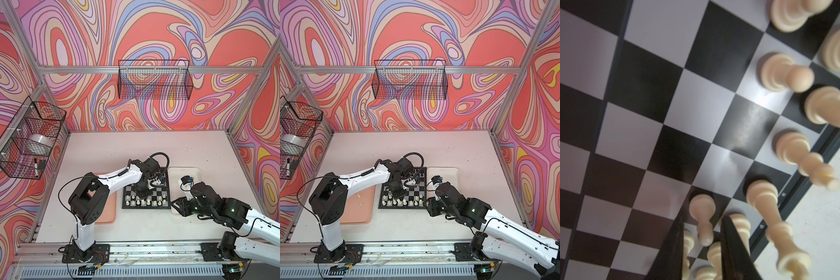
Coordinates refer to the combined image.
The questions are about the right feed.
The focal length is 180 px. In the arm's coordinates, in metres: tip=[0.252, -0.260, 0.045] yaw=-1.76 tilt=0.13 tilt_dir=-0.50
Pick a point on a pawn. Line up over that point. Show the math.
Pawn: pixel (702, 205)
Spot straight below the gripper: (698, 231)
Error right in the picture ≈ 0.002 m
Error up in the picture ≈ 0.007 m
Picture right, in the arm's axes = (cos(yaw), sin(yaw)) = (cos(-1.76), sin(-1.76)) = (-0.188, -0.982)
Picture up, in the arm's axes = (-sin(yaw), cos(yaw)) = (0.982, -0.188)
Move = error right × picture right + error up × picture up = 0.002 × (-0.188, -0.982) + 0.007 × (0.982, -0.188) = (0.006, -0.003) m
Target = tip + move = (0.252, -0.260) + (0.006, -0.003) = (0.258, -0.263) m
Distance to move = √(0.006² + (-0.003)²) = 0.007 m
Already lined up (within 0.02 m)? 0.007 < 0.02, so yes
